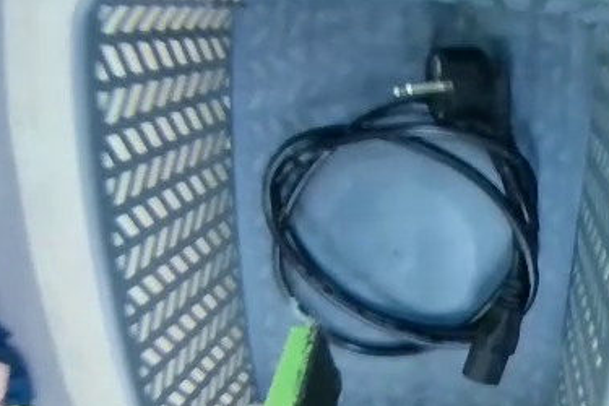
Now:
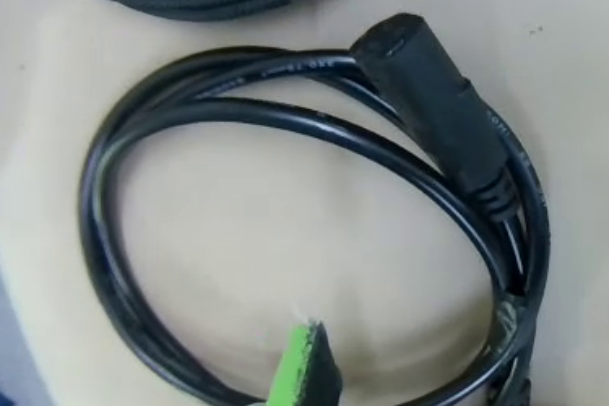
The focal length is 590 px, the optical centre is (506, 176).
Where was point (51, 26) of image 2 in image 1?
out of view
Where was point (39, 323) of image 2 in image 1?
out of view
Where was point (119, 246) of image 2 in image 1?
out of view
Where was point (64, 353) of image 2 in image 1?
out of view
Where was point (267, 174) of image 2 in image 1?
out of view
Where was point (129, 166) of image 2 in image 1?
out of view
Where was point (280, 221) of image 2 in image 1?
out of view
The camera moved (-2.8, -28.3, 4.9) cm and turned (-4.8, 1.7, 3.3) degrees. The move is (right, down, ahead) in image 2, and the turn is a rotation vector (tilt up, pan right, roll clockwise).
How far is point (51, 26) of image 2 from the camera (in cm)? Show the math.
Match in image 1: out of view, so can't triangulate
Depth by eye ≈ 15.1 cm
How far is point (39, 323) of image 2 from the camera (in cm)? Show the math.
Match in image 1: out of view, so can't triangulate
Depth by eye ≈ 19.7 cm
